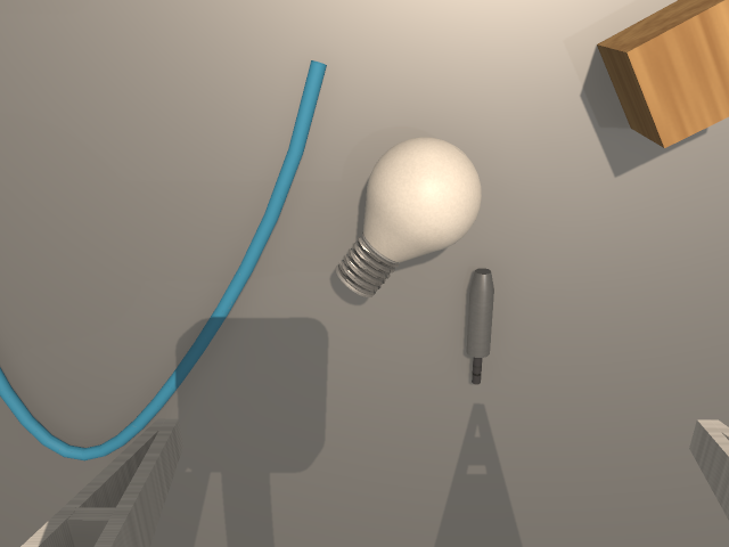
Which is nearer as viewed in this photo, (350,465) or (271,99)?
(271,99)

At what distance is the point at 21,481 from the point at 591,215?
0.885ft

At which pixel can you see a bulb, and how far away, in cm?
(411, 210), 19.1 cm

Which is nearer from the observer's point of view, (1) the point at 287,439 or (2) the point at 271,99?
(2) the point at 271,99

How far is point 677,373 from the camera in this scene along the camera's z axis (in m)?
0.249

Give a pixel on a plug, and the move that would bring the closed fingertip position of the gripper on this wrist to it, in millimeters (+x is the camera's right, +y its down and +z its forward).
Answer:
(480,319), offset (30, -10, 127)

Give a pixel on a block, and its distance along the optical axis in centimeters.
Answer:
(685, 68), 17.7 centimeters

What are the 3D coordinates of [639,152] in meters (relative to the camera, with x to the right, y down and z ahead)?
(0.093, -0.041, 0.216)

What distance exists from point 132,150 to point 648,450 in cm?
23.4

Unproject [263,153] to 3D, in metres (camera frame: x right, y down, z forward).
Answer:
(-0.035, -0.042, 0.224)

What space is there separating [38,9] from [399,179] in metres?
0.131

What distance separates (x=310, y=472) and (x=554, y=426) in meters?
0.105

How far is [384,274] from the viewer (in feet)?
0.706

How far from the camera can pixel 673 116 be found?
0.597 feet

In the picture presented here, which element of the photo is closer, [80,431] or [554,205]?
[554,205]

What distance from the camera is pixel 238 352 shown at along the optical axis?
0.842ft

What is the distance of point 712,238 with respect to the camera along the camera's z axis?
0.227 m

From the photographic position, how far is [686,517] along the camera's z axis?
0.278 meters

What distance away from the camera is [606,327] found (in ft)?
0.798

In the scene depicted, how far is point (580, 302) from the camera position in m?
0.240
